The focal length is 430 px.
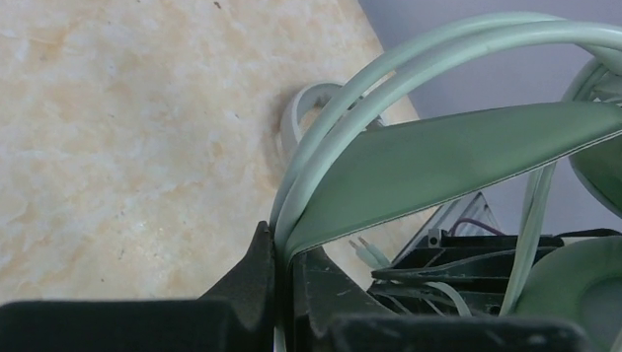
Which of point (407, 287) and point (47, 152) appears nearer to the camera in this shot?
point (407, 287)

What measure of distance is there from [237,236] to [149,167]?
129mm

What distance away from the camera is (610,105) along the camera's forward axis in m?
0.126

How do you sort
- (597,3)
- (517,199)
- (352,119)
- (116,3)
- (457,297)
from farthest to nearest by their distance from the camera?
(517,199) > (597,3) > (116,3) > (457,297) > (352,119)

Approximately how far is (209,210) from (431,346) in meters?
0.472

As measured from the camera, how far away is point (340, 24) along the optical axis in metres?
0.735

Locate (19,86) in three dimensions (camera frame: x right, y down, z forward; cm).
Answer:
(-27.9, -8.6, 38.9)

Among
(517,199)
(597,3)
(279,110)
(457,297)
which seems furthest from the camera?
(517,199)

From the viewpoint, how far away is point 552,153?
0.121m

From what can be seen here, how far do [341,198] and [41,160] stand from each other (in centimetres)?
37.6

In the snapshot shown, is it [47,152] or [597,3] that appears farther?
[597,3]

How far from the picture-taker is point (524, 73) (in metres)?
0.734

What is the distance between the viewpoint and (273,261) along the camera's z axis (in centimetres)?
10.5

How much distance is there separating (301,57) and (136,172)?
0.321 m

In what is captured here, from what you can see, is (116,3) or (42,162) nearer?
(42,162)

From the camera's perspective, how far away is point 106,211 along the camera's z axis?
16.29 inches

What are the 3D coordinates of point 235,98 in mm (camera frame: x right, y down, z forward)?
(-99, -101, 551)

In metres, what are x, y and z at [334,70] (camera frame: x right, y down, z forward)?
(0.036, -0.171, 0.694)

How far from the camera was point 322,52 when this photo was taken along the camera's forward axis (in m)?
0.685

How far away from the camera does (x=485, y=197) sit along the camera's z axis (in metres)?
0.888

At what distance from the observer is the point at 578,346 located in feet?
0.114

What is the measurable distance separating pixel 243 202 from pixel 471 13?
0.524m

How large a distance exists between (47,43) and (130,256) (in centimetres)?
23.2
